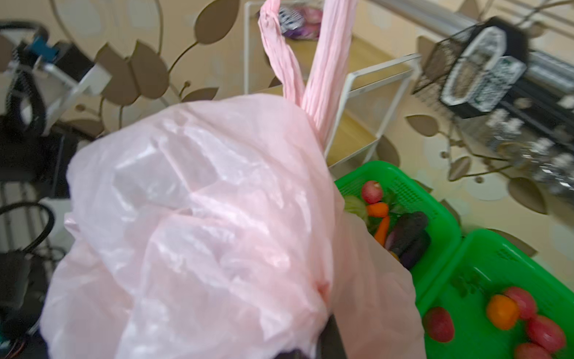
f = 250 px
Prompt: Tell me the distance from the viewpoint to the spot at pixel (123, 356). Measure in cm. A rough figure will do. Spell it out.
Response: eight centimetres

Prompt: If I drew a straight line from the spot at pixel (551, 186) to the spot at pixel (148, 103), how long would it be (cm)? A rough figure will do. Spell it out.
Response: eighty-two centimetres

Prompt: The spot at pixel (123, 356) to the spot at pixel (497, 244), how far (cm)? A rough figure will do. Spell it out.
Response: sixty-nine centimetres

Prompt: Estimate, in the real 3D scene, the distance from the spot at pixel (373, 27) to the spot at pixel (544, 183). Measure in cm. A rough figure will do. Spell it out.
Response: forty-seven centimetres

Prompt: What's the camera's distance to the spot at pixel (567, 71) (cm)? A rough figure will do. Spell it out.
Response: twenty-seven centimetres

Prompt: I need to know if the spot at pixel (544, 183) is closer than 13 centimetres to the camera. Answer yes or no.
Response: no

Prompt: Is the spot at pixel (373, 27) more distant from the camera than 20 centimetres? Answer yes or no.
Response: yes

